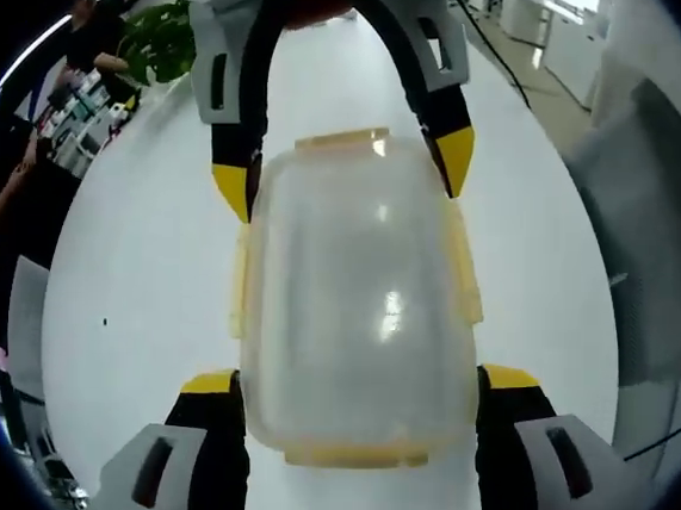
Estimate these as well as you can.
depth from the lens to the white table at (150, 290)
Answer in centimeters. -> 22.7 cm
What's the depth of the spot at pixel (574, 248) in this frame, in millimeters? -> 156 mm
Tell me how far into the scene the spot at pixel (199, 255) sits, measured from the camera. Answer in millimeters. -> 227 mm
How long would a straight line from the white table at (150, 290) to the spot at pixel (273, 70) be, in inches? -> 16.1 in
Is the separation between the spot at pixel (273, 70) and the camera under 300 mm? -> no
